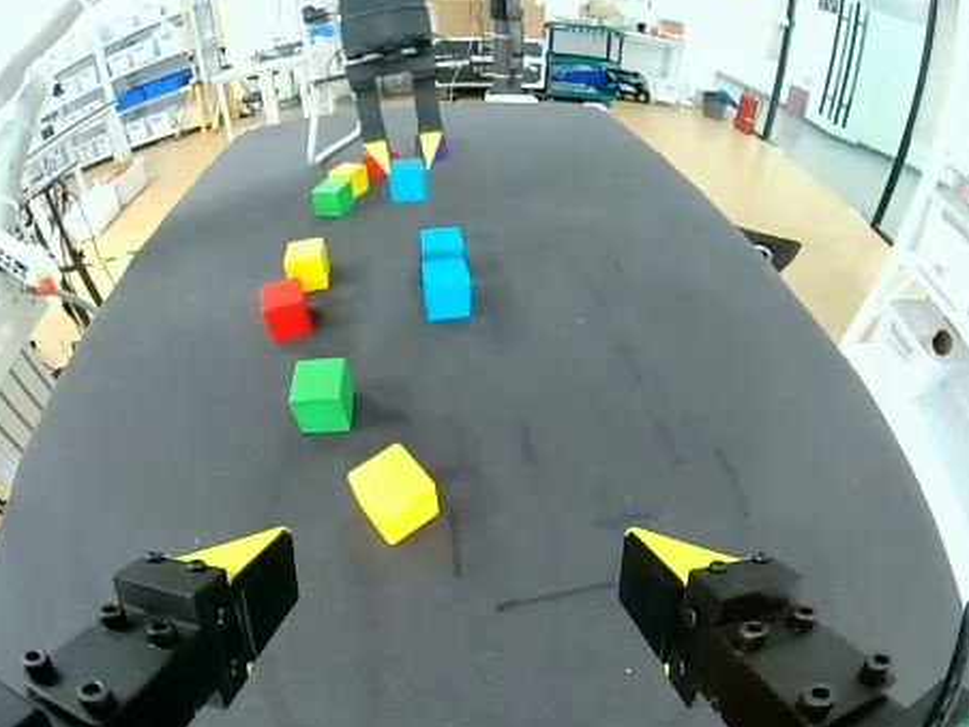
Operator: Judging by the image, how wide do you think the yellow cube at (391, 487) is? Reply in plain English.
Robot: The yellow cube at (391, 487) has a width of 0.032 meters.
